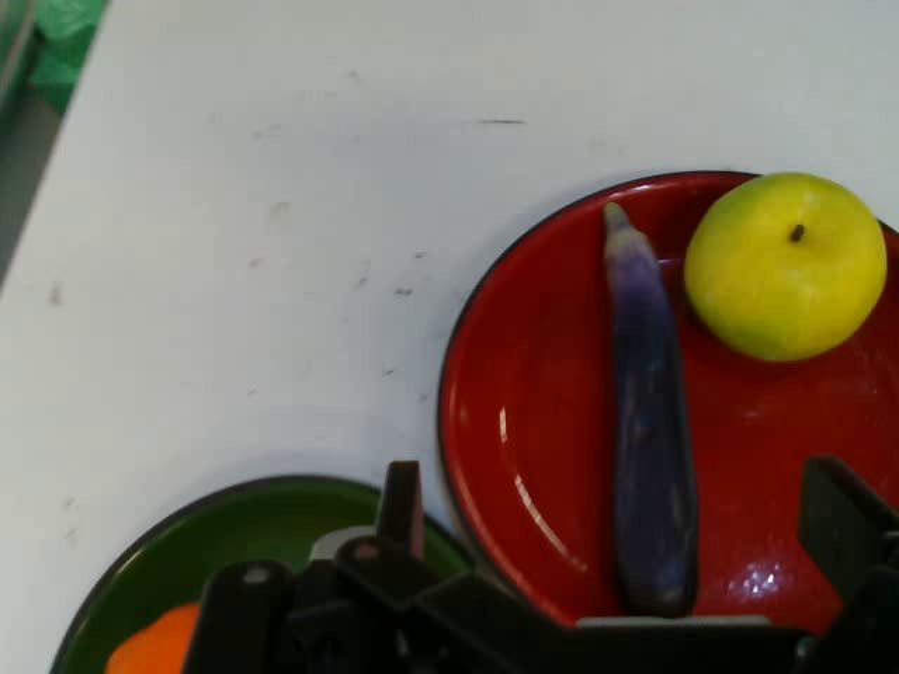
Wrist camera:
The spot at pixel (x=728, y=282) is 6cm above the table.
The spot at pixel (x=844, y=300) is 6cm above the table.
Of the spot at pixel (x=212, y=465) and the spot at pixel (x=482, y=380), the spot at pixel (x=212, y=465) is lower.
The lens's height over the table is 41cm.
